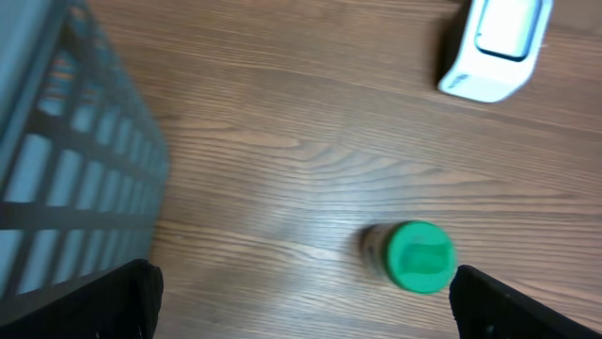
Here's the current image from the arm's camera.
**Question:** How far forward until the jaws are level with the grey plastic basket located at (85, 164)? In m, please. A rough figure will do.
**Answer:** approximately 0.07 metres

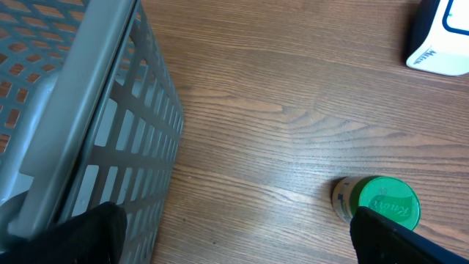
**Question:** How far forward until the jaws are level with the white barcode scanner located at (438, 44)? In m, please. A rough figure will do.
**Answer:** approximately 0.27 metres

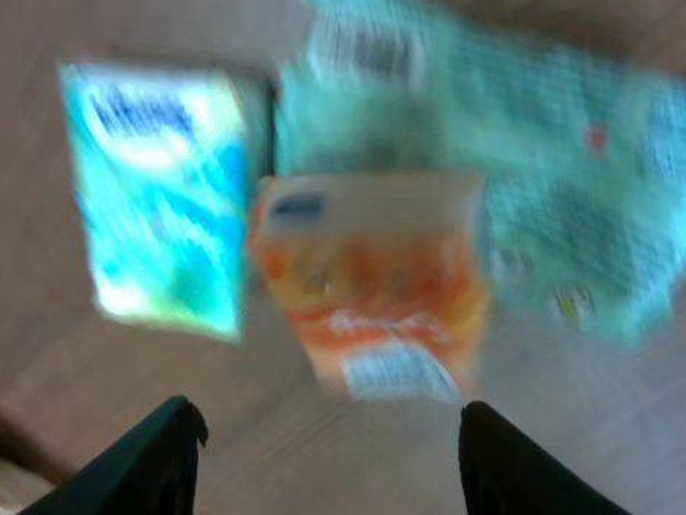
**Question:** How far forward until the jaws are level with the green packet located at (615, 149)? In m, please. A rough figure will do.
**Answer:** approximately 0.04 metres

